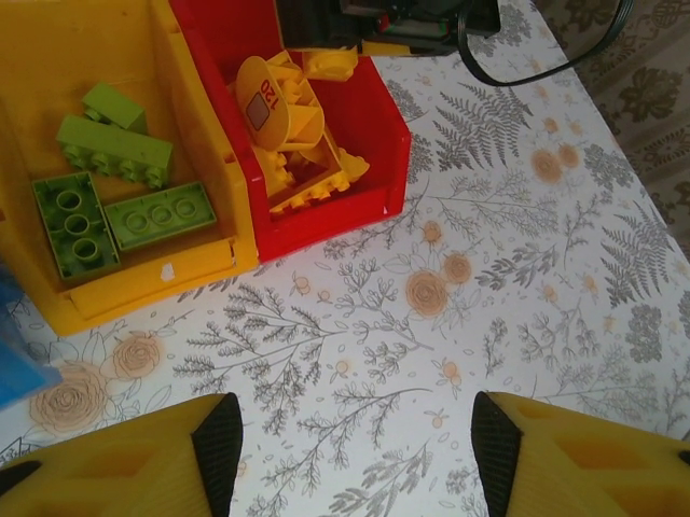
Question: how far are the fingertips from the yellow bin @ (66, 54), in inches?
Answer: The straight-line distance between the gripper tips and the yellow bin @ (66, 54) is 11.3 inches.

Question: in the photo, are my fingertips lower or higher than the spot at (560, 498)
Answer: In the photo, the fingertips appear higher than the spot at (560, 498).

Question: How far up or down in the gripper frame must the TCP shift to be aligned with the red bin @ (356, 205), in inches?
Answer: The up/down move of the end effector in its own frame that lines it up with the red bin @ (356, 205) is 1.0 inches down.

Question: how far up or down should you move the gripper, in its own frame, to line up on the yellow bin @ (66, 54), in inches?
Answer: The gripper's vertical error to the yellow bin @ (66, 54), expressed in its own frame, is 2.9 inches up.

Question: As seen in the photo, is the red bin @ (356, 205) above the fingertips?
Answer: Yes.

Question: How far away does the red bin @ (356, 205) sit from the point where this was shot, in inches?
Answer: The range from the camera to the red bin @ (356, 205) is 11.9 inches.

